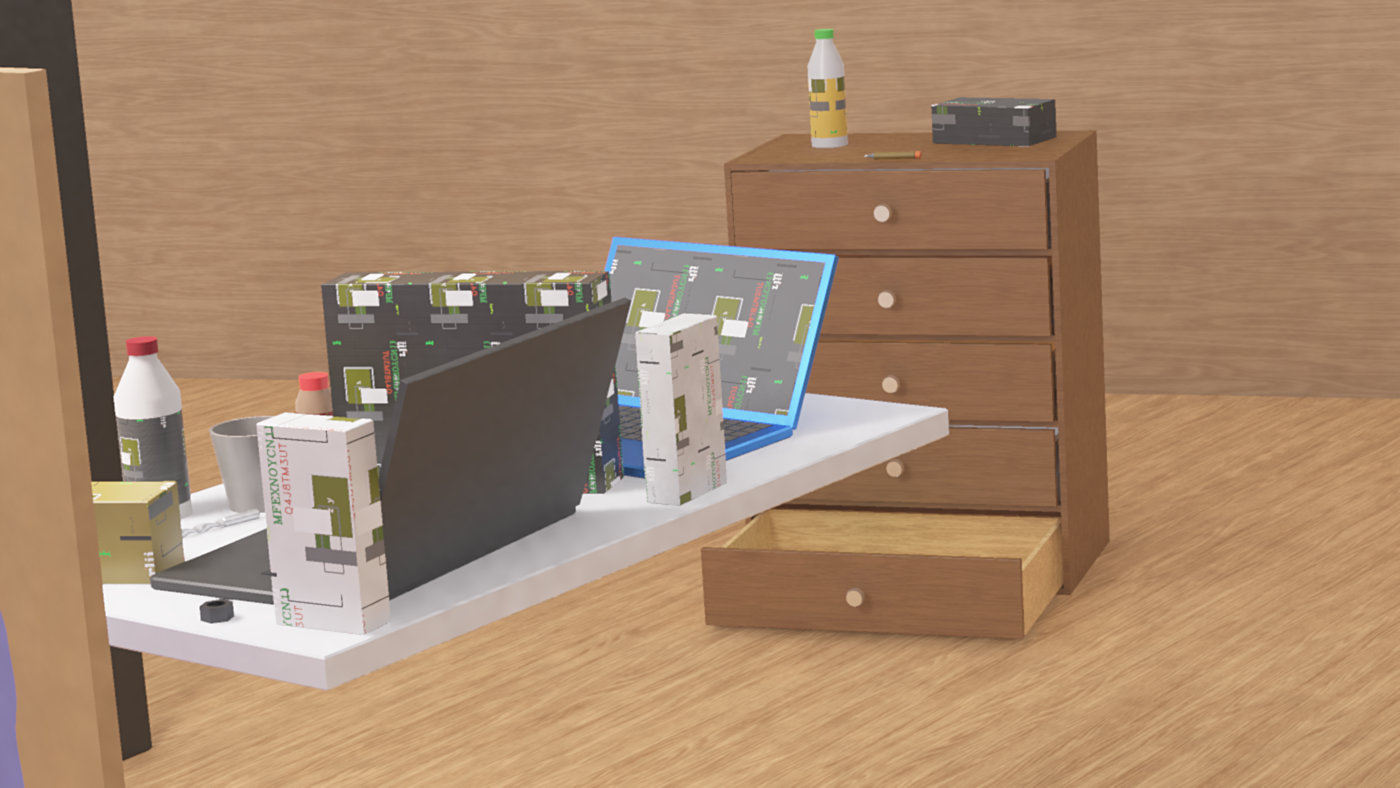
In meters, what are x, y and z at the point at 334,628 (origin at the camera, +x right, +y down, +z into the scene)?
(-0.307, 0.197, 2.517)

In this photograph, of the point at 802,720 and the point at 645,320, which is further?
the point at 802,720

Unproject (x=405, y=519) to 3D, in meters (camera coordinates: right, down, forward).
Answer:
(-0.252, 0.107, 2.563)

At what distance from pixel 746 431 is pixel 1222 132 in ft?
9.412

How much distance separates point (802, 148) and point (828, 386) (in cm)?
39.1

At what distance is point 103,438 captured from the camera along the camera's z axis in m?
4.059

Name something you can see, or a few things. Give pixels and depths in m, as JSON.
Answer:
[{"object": "box", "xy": [324, 522], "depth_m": 2.496}]

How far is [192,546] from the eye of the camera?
9.225ft

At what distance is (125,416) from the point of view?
288.2 centimetres

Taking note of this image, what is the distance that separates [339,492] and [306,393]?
622 millimetres

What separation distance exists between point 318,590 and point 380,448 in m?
0.460

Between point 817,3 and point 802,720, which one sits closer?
point 802,720

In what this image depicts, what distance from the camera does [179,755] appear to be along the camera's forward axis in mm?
4153

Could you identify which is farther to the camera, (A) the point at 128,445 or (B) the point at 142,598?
(A) the point at 128,445

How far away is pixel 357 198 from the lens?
20.837 ft

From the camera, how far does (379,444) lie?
296.1 centimetres

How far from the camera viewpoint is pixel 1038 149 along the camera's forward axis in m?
4.594

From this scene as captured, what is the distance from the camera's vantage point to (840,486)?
184.82 inches
